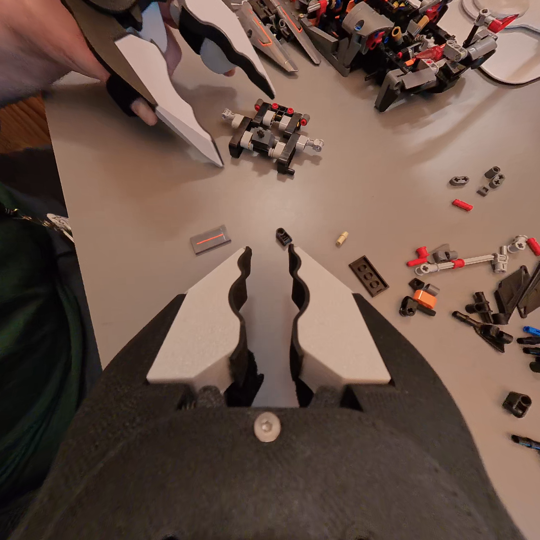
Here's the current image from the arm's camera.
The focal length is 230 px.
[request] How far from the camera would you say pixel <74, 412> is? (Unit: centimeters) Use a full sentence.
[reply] The depth at pixel <74, 412> is 22.7 centimetres.
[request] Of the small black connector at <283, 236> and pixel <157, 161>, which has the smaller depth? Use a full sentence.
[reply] Between pixel <157, 161> and the small black connector at <283, 236>, the nearer to the camera turns out to be the small black connector at <283, 236>.
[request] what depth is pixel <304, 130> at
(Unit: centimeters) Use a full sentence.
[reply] From the viewpoint of this photo, pixel <304, 130> is 23.4 centimetres away.
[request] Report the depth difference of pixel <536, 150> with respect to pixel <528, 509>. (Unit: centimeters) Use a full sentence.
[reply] The additional distance from the camera to pixel <536, 150>, beyond pixel <528, 509>, is 8.3 centimetres.
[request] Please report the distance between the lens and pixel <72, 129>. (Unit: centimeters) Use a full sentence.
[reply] Pixel <72, 129> has a depth from the camera of 23.8 centimetres.
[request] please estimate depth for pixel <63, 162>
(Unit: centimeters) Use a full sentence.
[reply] Pixel <63, 162> appears at a camera distance of 22.5 centimetres.
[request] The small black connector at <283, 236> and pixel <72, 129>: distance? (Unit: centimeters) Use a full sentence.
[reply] The 3D distance between the small black connector at <283, 236> and pixel <72, 129> comes to 25.2 centimetres.
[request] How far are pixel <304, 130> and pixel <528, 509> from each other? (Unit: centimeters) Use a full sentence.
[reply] The vector from pixel <304, 130> to pixel <528, 509> has a length of 32.9 centimetres.
